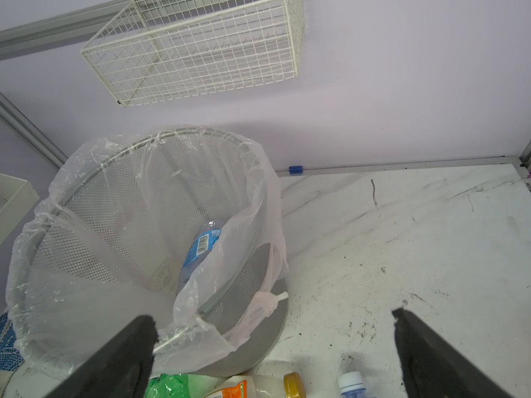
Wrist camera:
Shift the hand to face the white cap: how much over and up or down? Report lengths in inches. Roughly is fine. Answer in a sentence.
Adjust 4 inches to the right and 11 inches down.
How far forward until the jaws are level with the white cap? Report lengths in inches. Roughly is fine. Tell me briefly.
Close to 5 inches.
